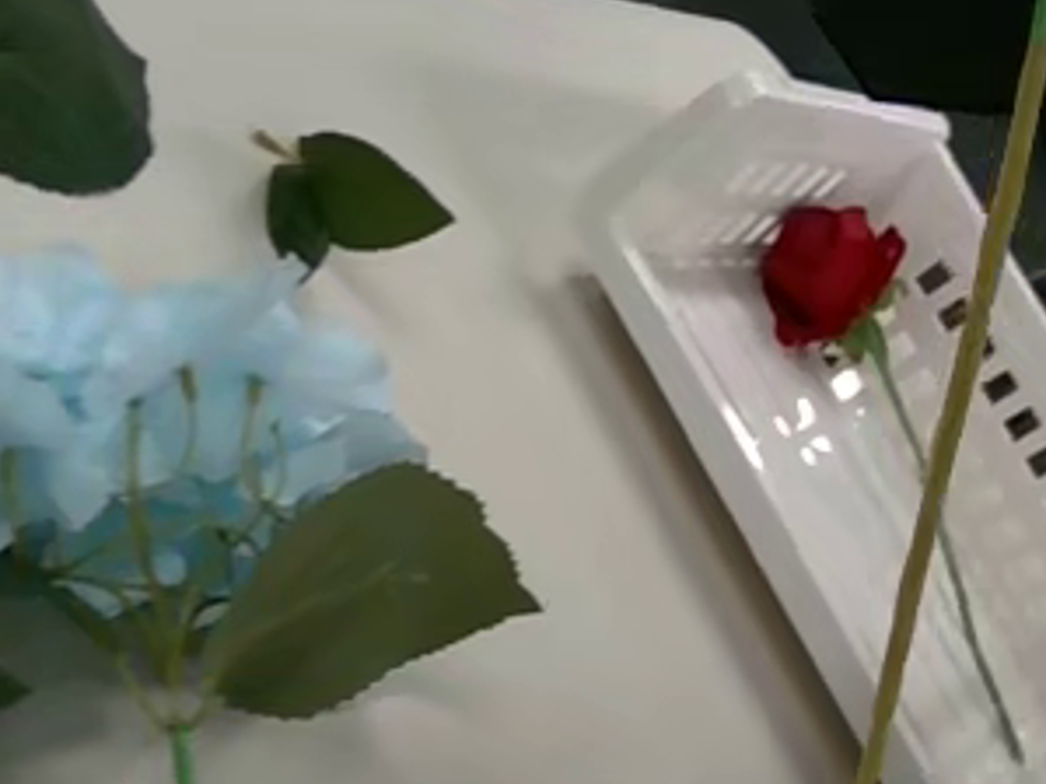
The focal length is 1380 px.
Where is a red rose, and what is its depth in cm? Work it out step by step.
Position in the image: (834, 271)
Edges: (781, 342), (862, 206)
Apparent span = √((862 − 781)² + (342 − 206)²) = 158 px
True span ≈ 8.6 cm
Depth = focal length × true span / apparent span = 1380 × 8.6 / 158 = 75.1 cm
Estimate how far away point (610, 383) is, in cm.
63.5
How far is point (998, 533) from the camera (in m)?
0.804
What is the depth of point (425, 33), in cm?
67.1
